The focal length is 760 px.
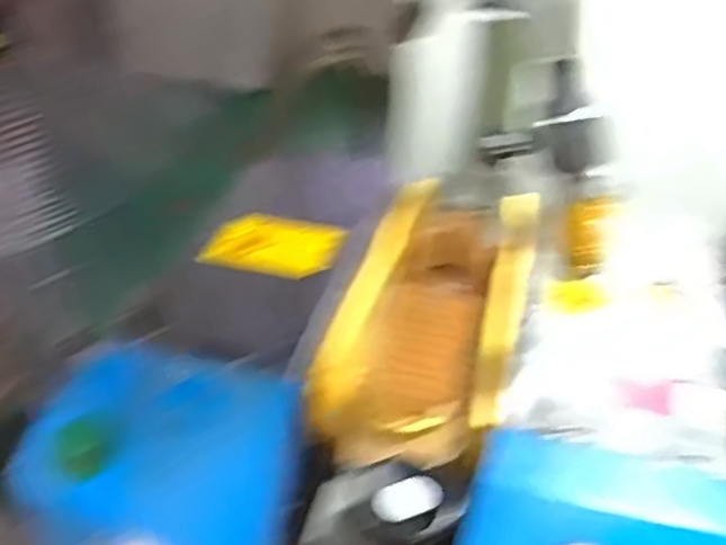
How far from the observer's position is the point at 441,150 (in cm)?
104.2

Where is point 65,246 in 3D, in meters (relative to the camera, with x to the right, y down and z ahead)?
(-0.542, -0.048, 1.379)

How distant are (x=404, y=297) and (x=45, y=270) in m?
0.781

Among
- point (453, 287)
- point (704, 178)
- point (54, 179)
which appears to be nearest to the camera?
point (453, 287)

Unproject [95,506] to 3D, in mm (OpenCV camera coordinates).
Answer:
(-216, 189, 610)

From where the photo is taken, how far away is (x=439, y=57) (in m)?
0.980

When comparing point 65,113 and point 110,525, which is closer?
point 110,525

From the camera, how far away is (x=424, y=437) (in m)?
0.632

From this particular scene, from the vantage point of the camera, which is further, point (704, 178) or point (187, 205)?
point (187, 205)

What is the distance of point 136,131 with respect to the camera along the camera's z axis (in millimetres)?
1391

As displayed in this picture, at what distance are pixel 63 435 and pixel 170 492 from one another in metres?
0.097

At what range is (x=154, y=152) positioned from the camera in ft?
4.608

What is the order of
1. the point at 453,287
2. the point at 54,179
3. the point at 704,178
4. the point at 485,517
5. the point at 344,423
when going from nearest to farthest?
the point at 485,517, the point at 344,423, the point at 453,287, the point at 704,178, the point at 54,179

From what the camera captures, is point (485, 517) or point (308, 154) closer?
point (485, 517)

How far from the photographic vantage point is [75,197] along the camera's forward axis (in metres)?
1.405

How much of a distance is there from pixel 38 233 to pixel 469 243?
0.821 metres

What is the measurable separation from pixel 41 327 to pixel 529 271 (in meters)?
0.948

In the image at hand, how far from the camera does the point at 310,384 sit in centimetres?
67.4

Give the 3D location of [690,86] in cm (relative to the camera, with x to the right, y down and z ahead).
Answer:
(48.7, -27.7, 112.4)

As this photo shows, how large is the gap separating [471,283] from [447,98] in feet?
0.866

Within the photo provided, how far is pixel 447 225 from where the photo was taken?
3.051 feet

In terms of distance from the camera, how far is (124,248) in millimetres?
1435

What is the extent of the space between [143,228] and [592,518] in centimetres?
108.5
